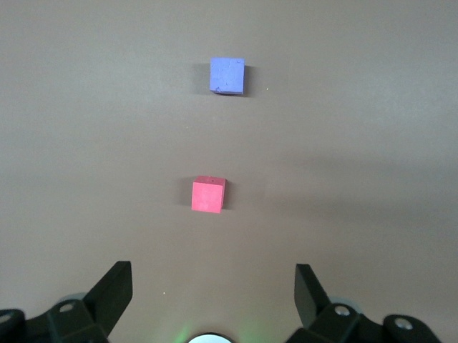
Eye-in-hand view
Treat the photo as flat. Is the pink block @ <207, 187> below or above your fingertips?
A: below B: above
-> B
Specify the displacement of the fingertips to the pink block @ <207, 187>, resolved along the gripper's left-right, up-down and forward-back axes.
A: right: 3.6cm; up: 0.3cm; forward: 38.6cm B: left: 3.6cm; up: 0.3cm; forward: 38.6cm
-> B
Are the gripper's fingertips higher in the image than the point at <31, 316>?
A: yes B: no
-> A
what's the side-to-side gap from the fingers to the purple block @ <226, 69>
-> right: 0.1cm
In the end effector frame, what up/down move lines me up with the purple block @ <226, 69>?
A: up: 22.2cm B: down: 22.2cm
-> A
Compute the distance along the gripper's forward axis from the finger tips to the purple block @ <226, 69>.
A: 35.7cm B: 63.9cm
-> A
